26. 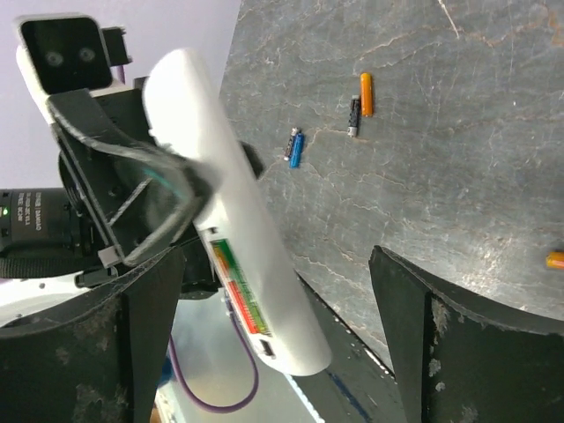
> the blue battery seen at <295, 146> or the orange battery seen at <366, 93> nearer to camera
orange battery
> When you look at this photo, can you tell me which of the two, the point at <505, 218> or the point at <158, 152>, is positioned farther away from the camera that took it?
point at <505, 218>
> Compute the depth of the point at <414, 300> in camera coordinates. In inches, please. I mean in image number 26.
4.0
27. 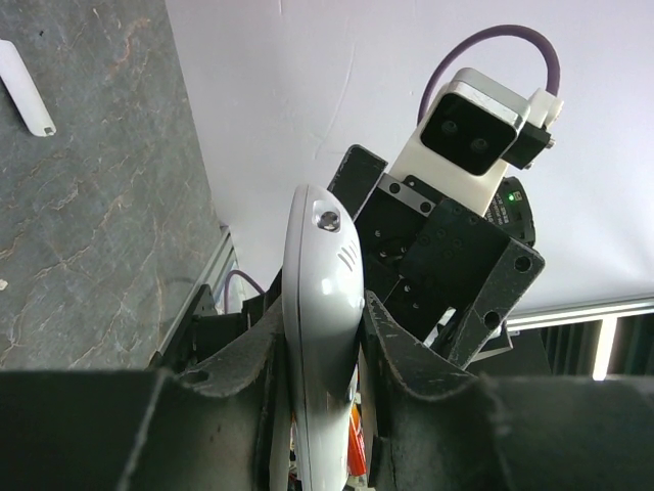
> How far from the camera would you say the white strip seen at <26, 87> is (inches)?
10.6
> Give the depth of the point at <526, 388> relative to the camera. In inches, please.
1.3
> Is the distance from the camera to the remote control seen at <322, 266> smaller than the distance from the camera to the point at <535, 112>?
Yep
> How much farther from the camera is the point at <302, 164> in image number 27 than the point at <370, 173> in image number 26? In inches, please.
14.7
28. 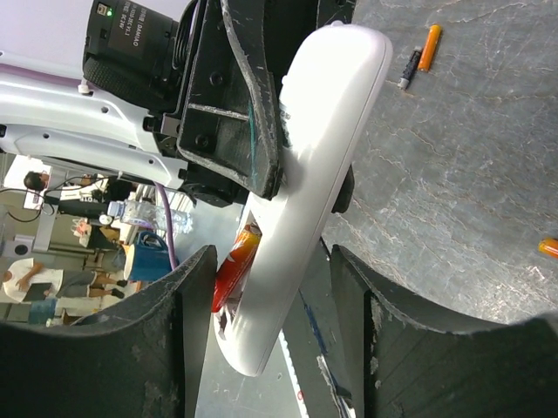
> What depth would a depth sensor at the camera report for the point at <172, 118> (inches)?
6.8
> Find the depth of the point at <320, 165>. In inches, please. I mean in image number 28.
4.2
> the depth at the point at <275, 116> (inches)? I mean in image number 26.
18.8
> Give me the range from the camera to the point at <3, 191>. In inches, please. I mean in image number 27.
9.6
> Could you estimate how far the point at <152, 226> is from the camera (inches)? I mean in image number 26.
6.8
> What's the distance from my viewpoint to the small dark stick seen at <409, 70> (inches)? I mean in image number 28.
13.6
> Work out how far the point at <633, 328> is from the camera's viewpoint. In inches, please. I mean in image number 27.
88.3
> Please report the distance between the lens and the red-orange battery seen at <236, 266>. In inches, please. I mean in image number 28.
5.6
